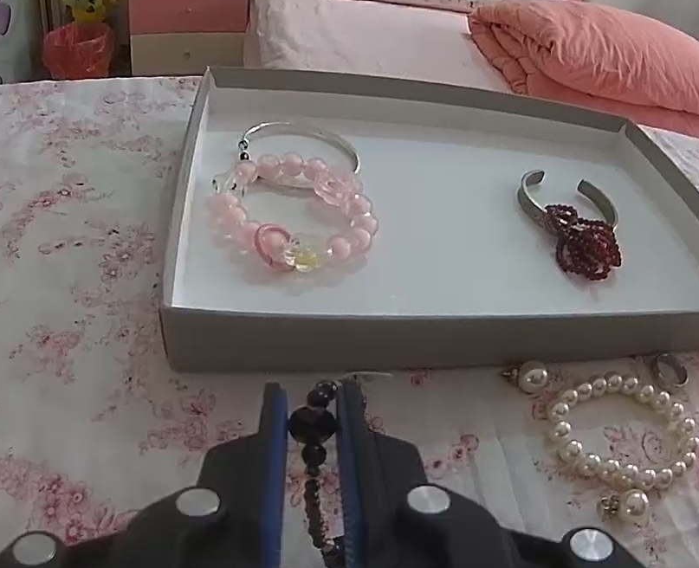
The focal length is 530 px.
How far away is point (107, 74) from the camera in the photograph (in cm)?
176.7

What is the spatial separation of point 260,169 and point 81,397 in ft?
0.508

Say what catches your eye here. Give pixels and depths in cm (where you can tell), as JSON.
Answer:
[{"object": "white pearl bracelet", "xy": [618, 433]}, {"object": "thin silver bangle", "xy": [314, 134]}, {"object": "orange quilt", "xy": [600, 61], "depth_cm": 105.5}, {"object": "silver cuff", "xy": [540, 195], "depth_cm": 31.9}, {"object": "flat grey tray", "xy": [444, 333], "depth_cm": 19.2}, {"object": "pink bead bracelet", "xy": [297, 225]}]

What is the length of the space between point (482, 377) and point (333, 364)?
64 millimetres

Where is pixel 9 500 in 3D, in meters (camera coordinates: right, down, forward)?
(-0.112, 0.074, 0.141)

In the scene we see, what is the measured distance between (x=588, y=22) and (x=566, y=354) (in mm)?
1218

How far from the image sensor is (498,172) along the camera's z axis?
329 mm

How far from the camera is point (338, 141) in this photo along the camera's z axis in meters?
0.318

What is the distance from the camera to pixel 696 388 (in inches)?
8.89

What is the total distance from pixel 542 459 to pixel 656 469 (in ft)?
0.189

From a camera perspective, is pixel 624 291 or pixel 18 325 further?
pixel 624 291

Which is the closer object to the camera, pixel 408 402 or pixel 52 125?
pixel 408 402

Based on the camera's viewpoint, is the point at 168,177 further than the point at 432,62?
No

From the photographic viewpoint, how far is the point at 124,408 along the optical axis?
177mm

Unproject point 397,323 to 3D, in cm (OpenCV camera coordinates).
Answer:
(1.7, 1.4, 18.4)

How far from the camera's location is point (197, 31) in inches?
66.72

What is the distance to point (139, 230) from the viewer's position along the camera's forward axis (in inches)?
9.58

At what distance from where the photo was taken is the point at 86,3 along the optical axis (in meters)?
1.614
